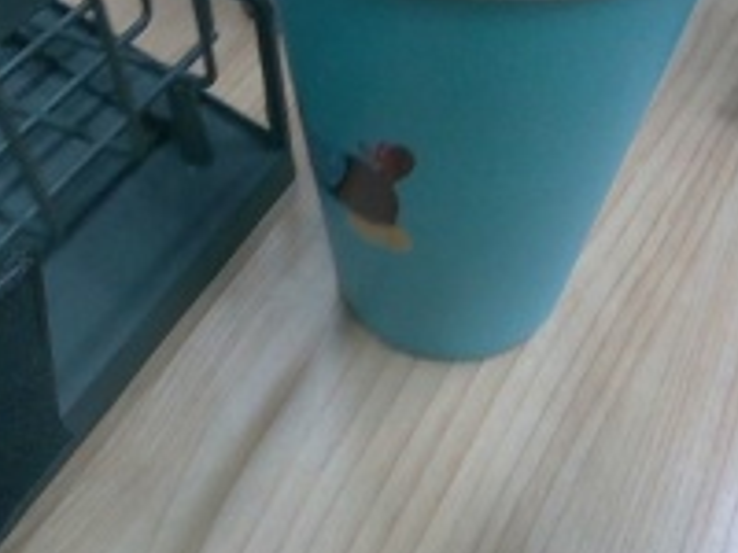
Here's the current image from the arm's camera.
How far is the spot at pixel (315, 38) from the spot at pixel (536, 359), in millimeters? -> 105
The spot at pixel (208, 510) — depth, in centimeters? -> 17.6
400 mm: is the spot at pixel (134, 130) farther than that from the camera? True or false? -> false
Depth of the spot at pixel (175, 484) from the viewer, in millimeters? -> 180
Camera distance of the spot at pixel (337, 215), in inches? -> 6.7
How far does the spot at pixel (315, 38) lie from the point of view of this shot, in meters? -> 0.126
